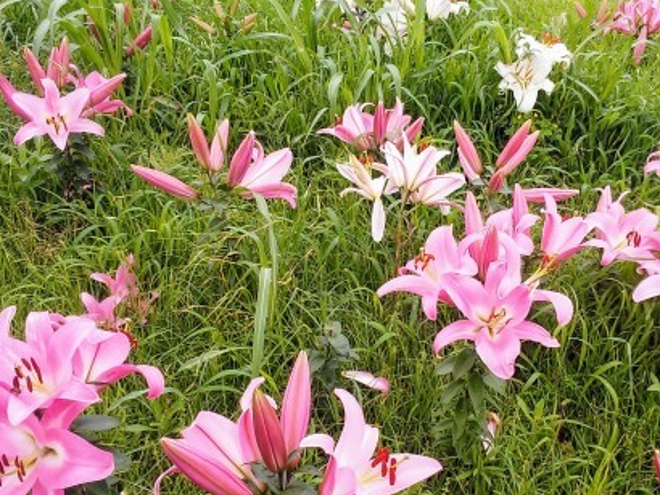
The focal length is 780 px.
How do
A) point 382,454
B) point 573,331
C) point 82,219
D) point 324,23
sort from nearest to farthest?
point 382,454
point 573,331
point 82,219
point 324,23

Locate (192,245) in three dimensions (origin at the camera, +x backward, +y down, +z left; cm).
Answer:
(-211, -1, 37)

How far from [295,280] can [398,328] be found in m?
0.32

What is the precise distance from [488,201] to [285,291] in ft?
1.90

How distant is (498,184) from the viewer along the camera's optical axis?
79.3 inches

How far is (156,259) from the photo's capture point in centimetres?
214

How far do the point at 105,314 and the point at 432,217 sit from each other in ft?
3.21

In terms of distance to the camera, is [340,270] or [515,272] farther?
[340,270]

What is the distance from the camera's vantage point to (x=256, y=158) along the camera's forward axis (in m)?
1.97

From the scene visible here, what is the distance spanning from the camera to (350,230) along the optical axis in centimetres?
219

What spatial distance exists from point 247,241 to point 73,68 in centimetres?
77

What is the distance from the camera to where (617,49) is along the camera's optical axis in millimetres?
3119

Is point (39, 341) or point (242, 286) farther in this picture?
point (242, 286)

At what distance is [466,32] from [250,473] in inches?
87.1

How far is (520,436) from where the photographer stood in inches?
67.0

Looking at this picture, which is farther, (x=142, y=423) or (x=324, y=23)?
(x=324, y=23)

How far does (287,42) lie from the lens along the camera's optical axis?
2933 mm

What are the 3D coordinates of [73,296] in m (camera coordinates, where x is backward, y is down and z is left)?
(-2.03, 0.13, 0.65)

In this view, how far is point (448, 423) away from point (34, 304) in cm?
108

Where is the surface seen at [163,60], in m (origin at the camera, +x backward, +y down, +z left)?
(-2.87, -0.67, 0.59)

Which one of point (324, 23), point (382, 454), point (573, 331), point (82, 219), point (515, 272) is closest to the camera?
point (382, 454)

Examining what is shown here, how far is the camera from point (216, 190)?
1.95 metres

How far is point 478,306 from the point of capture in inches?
58.4
